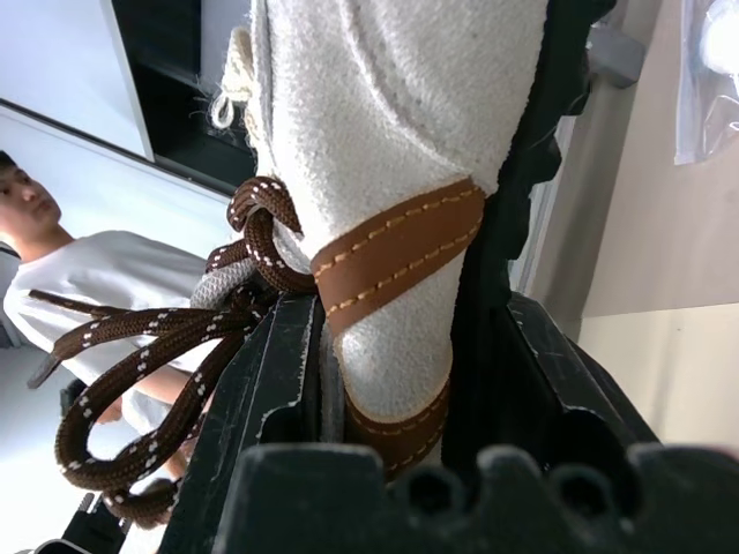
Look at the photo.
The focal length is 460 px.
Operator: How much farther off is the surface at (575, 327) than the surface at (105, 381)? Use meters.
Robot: 0.281 m
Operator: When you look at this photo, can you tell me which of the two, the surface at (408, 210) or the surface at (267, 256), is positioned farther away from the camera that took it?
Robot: the surface at (267, 256)
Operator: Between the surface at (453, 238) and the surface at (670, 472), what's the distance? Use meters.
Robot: 0.041 m
